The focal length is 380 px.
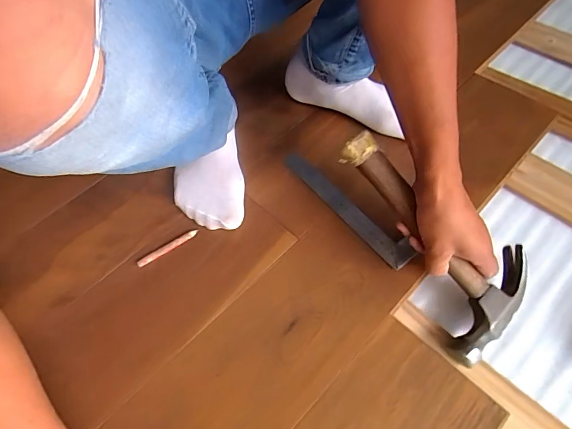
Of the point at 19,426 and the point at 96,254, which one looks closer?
the point at 19,426

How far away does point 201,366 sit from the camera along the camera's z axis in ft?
1.450

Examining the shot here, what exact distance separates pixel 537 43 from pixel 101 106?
0.815 m

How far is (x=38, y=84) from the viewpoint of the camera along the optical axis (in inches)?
7.12

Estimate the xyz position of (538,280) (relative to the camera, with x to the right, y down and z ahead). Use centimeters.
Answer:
(32.9, 8.6, 48.3)

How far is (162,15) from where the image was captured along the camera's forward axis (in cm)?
25.1

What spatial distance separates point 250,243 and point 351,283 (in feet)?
0.484

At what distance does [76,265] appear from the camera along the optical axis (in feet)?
1.729

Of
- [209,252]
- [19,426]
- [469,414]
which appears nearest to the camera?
[19,426]

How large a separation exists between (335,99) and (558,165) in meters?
0.357

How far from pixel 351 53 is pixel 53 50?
432 millimetres

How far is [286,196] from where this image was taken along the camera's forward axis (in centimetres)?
56.3

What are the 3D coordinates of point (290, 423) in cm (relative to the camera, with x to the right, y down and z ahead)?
(0.5, 22.4, 40.5)

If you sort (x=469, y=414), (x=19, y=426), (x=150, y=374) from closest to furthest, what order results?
(x=19, y=426)
(x=469, y=414)
(x=150, y=374)

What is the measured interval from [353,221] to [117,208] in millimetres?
356

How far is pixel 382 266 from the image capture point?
0.486 m

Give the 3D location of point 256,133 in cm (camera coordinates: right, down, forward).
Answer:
(-4.9, -13.8, 64.6)

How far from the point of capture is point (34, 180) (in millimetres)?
542

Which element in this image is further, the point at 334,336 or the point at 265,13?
the point at 265,13

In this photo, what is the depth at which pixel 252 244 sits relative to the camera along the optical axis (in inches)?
20.66

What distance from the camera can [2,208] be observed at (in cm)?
52.5

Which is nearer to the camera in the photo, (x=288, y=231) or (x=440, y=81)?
(x=440, y=81)

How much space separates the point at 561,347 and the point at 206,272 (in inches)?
17.41
